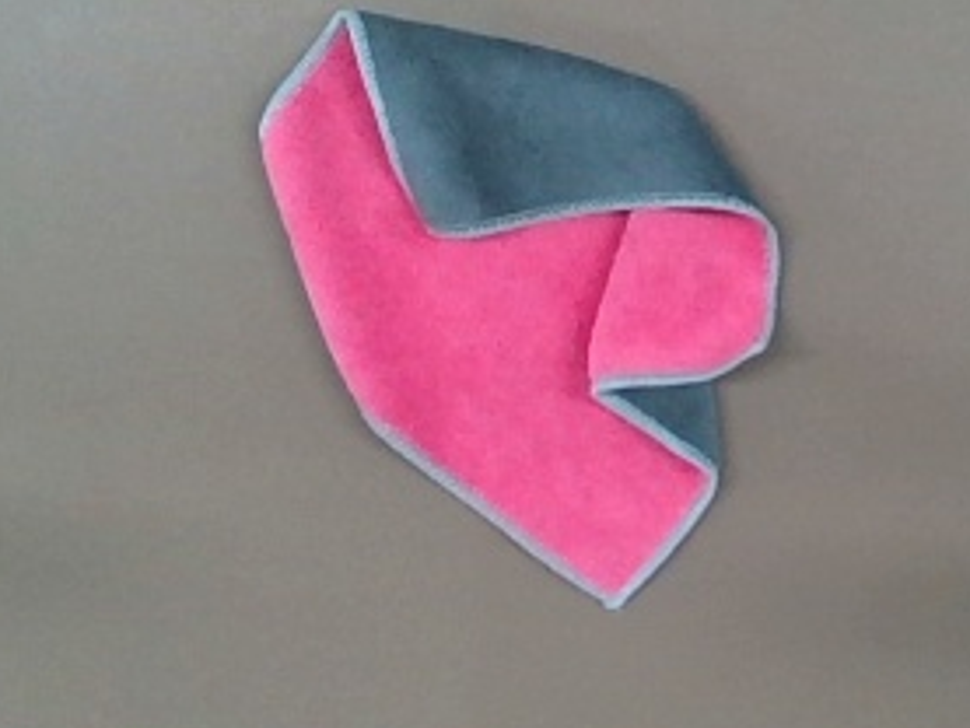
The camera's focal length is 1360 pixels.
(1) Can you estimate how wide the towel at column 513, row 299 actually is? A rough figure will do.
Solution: 9 inches
